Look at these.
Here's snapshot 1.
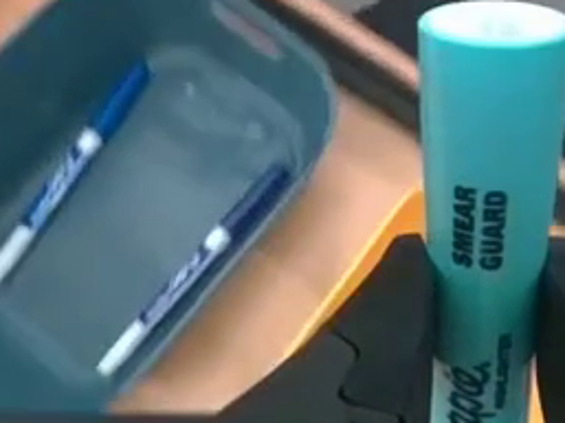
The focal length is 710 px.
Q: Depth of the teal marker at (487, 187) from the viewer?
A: 82 millimeters
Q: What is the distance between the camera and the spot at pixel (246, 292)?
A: 372 millimeters
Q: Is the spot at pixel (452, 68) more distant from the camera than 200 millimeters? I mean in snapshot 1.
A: No
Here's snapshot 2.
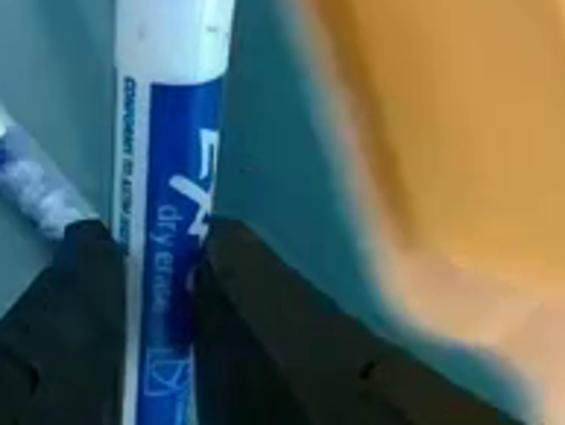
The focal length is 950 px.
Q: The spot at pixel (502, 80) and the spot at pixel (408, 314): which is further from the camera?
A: The spot at pixel (408, 314)
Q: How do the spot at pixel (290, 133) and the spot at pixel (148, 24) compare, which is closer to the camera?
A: The spot at pixel (148, 24)
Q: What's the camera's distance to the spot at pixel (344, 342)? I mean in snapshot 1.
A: 70 millimeters
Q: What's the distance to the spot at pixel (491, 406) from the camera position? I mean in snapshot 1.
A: 98 millimeters
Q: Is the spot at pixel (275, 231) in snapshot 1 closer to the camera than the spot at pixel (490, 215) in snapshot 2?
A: No
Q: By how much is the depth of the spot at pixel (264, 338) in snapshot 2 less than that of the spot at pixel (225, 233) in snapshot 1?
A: 294 millimeters
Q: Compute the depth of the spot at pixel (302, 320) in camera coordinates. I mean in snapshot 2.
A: 82 millimeters
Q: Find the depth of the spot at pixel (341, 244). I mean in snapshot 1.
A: 371 millimeters
